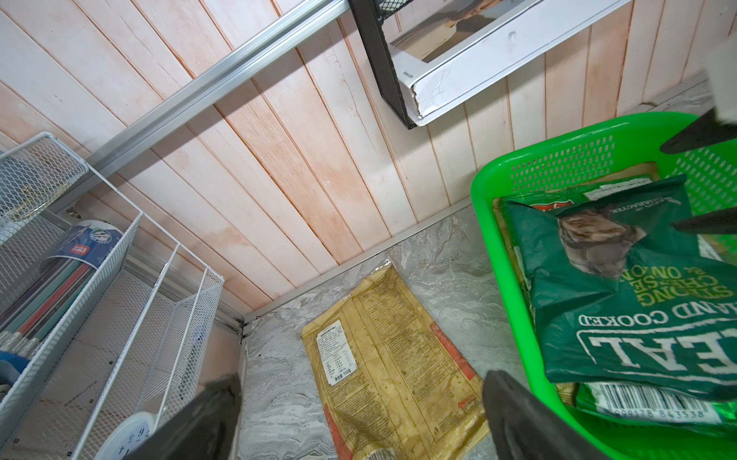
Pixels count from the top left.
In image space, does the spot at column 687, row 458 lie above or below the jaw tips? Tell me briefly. In the picture, the spot at column 687, row 458 is below the jaw tips.
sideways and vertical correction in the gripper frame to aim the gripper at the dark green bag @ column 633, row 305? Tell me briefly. Move 10.1 inches right and 3.1 inches down.
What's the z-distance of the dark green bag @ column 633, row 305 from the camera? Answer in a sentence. The photo places the dark green bag @ column 633, row 305 at a depth of 9.6 inches.
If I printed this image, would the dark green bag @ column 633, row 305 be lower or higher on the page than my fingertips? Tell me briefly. In the image, the dark green bag @ column 633, row 305 appears higher than the fingertips.
